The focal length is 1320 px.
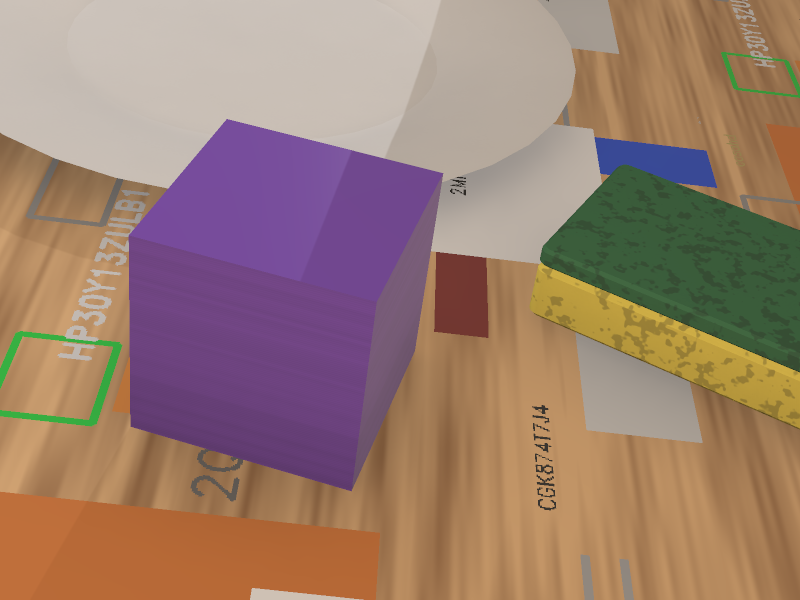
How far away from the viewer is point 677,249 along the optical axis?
0.39 metres

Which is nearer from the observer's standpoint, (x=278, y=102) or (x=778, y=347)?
(x=778, y=347)

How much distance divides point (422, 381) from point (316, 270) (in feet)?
0.25

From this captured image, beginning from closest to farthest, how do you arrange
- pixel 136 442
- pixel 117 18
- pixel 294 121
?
1. pixel 136 442
2. pixel 294 121
3. pixel 117 18

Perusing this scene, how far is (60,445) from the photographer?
1.098 feet

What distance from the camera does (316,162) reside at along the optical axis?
0.34 metres

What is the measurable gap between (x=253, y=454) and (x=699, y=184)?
218mm

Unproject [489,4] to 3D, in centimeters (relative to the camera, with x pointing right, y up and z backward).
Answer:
(3.7, 12.3, -55.1)

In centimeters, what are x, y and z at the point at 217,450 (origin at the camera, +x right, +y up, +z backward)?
(-4.7, -3.9, -33.9)

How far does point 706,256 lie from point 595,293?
3.7 centimetres

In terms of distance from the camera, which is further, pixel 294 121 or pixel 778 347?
pixel 294 121

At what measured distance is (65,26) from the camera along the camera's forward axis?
1.661 ft

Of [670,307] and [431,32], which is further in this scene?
[431,32]

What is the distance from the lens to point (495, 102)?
48.4cm

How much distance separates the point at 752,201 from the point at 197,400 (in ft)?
0.77

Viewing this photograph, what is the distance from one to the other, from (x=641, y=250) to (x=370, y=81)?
15.3 cm

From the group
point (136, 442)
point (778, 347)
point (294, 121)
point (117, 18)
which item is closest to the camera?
point (136, 442)

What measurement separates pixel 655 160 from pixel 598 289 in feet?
0.39

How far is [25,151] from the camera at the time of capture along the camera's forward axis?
1.448 ft

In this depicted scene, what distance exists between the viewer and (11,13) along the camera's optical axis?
49.7 cm

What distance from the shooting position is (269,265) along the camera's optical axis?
0.30 m

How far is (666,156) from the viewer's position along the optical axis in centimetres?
49.0

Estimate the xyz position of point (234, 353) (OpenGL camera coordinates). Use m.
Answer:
(-0.040, -0.013, -0.318)
